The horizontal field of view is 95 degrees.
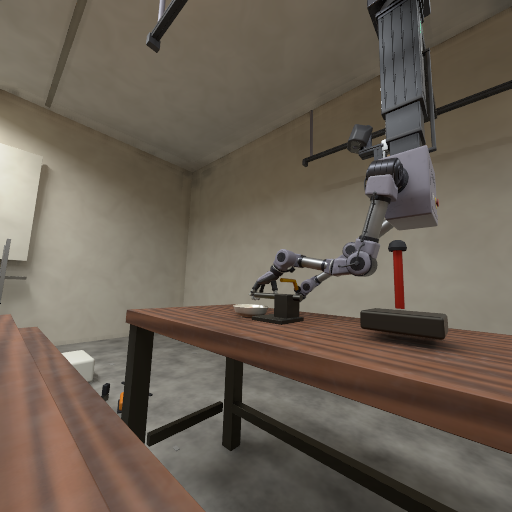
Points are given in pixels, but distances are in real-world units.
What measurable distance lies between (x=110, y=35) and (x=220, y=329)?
3.368 metres

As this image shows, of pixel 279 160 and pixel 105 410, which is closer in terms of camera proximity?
pixel 105 410

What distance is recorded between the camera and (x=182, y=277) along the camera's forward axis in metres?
5.047

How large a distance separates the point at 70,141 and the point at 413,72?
15.223 feet

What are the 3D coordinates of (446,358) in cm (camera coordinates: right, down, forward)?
(37.9, 20.4, 46.8)

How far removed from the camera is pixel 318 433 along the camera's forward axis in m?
1.579

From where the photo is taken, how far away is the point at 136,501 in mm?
272

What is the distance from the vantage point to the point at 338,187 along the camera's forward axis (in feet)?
9.760

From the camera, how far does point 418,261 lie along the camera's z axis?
7.626 feet

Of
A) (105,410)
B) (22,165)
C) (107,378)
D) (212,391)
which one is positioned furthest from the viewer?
(22,165)

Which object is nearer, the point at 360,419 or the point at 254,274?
the point at 360,419

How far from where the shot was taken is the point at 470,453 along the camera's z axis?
56.36 inches

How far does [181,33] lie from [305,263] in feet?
9.361

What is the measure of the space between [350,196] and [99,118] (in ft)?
13.059

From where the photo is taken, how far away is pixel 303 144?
11.193ft

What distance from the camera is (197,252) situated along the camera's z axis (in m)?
4.892

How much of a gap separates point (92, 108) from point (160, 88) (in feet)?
4.064

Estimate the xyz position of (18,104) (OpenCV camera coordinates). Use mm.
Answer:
(-3336, -2128, 3302)

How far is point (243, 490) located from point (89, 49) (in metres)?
4.115

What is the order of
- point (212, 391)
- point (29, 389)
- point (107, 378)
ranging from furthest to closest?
point (107, 378)
point (212, 391)
point (29, 389)

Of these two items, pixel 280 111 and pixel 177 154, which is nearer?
pixel 280 111

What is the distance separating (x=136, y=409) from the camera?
3.319 ft

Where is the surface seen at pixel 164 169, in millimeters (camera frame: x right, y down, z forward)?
(-1901, -1797, 4885)
